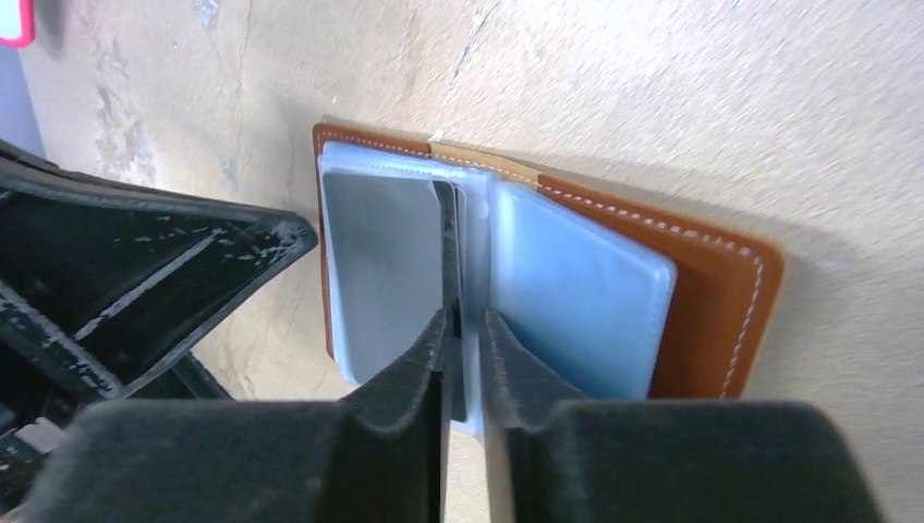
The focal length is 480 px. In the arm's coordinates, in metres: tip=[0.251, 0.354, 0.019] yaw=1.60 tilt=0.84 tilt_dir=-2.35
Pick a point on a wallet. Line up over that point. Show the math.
Wallet: at (707, 304)
Where the gripper would land: (465, 317)
Error right in the image ≈ 0.067 m
Error up in the image ≈ 0.021 m
Image right, in the arm's axes = (cos(yaw), sin(yaw)) = (cos(1.60), sin(1.60)) = (-0.029, 1.000)
Image up, in the arm's axes = (-sin(yaw), cos(yaw)) = (-1.000, -0.029)
Move = error right × image right + error up × image up = 0.067 × (-0.029, 1.000) + 0.021 × (-1.000, -0.029) = (-0.023, 0.066) m
Goal = tip + move = (0.251, 0.354) + (-0.023, 0.066) = (0.228, 0.420) m
Distance to move = √((-0.023)² + 0.066²) = 0.070 m
Lined up before the move (within 0.02 m)? 0.070 ≥ 0.02, so no
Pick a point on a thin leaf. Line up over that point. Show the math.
Thin leaf: at (447, 239)
Where the gripper would land: (465, 317)
Error right in the image ≈ -0.003 m
Error up in the image ≈ 0.026 m
Image right, in the arm's axes = (cos(yaw), sin(yaw)) = (cos(1.60), sin(1.60)) = (-0.029, 1.000)
Image up, in the arm's axes = (-sin(yaw), cos(yaw)) = (-1.000, -0.029)
Move = error right × image right + error up × image up = -0.003 × (-0.029, 1.000) + 0.026 × (-1.000, -0.029) = (-0.026, -0.004) m
Goal = tip + move = (0.251, 0.354) + (-0.026, -0.004) = (0.225, 0.350) m
Distance to move = √((-0.026)² + (-0.004)²) = 0.026 m
Lined up before the move (within 0.02 m)? 0.026 ≥ 0.02, so no
